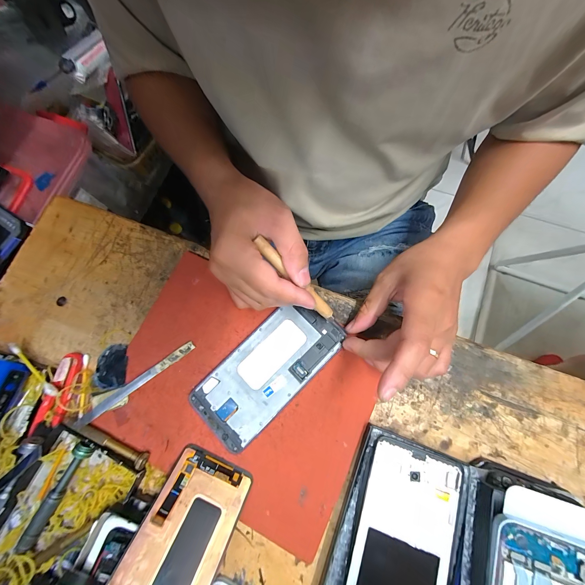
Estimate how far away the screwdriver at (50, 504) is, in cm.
22.9
